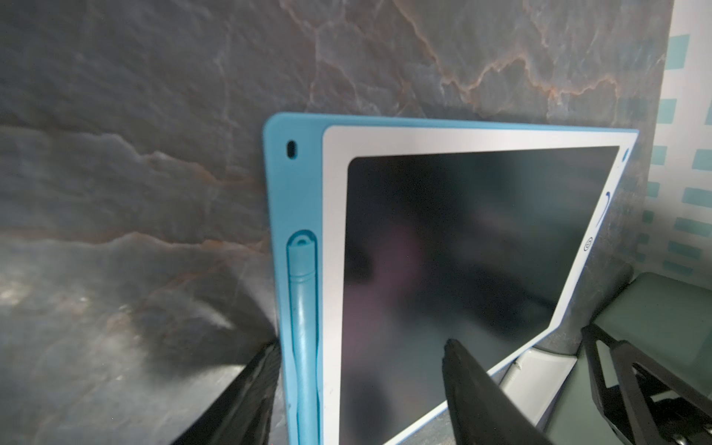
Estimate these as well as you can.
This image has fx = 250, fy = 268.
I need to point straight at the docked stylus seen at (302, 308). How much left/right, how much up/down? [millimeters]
20 to the left / 21 up
